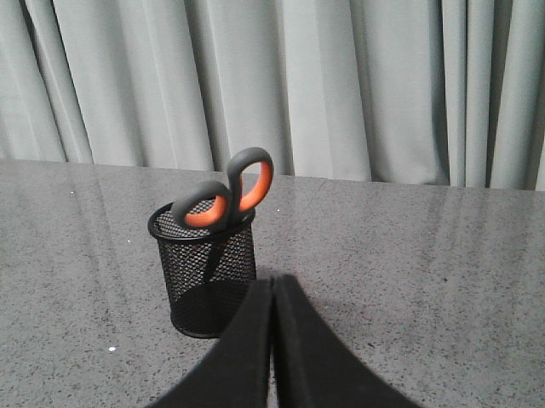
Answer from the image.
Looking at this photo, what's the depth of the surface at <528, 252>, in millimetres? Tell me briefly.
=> The surface at <528, 252> has a depth from the camera of 438 mm.
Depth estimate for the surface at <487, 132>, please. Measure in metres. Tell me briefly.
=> From where the picture was taken, the surface at <487, 132> is about 0.597 m away.
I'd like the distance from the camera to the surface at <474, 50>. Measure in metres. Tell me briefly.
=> From where the picture was taken, the surface at <474, 50> is about 0.550 m away.
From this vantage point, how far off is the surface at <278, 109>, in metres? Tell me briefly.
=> The camera sees the surface at <278, 109> at a depth of 0.692 m.
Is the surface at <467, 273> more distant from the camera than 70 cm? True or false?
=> False
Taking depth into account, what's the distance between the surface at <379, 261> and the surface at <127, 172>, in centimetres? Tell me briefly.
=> distance from the surface at <379, 261> to the surface at <127, 172> is roughly 52.0 cm
